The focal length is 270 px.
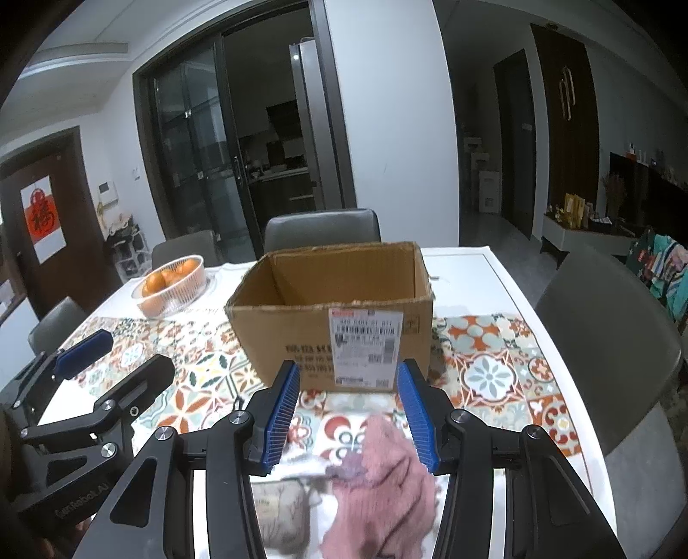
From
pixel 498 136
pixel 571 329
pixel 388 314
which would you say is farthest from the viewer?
pixel 498 136

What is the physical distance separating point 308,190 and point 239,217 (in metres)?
1.804

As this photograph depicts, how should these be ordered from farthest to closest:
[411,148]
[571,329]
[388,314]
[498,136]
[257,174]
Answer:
1. [257,174]
2. [498,136]
3. [411,148]
4. [571,329]
5. [388,314]

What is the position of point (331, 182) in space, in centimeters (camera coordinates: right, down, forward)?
(-10.1, -70.2, 152.8)

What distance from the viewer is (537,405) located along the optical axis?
0.855 ft

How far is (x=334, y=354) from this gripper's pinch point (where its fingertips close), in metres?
0.172

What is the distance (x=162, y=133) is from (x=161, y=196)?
1.704ft

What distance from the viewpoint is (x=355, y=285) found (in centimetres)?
41.0

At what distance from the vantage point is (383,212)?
1.460 meters

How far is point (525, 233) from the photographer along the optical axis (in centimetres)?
243.4

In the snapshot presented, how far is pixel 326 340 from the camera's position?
28.6 centimetres

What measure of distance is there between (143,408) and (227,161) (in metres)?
1.855

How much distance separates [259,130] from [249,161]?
53.7cm

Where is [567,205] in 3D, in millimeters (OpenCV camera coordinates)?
(1896, -785, 1600)

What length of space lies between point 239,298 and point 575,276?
23.01 inches

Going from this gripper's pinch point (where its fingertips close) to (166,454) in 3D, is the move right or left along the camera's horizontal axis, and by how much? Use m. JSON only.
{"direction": "left", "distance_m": 0.055}

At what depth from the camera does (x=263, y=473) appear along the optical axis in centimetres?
6.3

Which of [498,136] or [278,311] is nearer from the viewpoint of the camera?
[278,311]

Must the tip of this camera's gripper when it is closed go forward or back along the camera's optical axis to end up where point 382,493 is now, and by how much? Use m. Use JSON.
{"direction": "forward", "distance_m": 0.066}

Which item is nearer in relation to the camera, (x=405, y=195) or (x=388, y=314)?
(x=388, y=314)

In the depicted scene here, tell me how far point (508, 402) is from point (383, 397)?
0.170 m

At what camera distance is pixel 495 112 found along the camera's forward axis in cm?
243.1

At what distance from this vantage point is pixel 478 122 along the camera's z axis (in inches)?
108.34

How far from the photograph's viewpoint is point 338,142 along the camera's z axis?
1.278 m

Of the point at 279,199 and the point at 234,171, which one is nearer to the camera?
the point at 234,171

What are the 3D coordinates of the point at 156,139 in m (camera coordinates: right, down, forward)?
(-1.493, -1.225, 1.385)

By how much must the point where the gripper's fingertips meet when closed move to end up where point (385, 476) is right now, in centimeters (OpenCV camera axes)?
(3.6, 14.3, 8.9)
